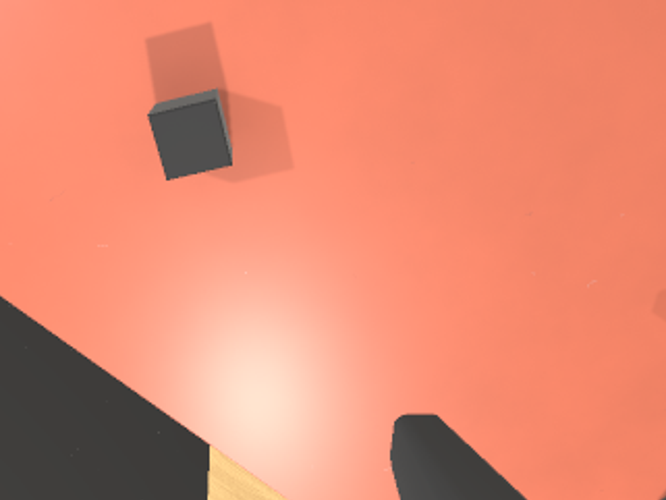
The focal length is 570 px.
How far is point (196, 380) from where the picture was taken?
0.37m

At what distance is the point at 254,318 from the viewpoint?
1.181 ft

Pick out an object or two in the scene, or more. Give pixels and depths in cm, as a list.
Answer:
- block (191,133): 27.1 cm

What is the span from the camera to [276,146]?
31.7 cm

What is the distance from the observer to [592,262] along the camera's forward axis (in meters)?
0.38

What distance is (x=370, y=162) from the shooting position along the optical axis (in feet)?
1.08

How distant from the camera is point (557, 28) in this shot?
318mm

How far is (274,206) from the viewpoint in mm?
331
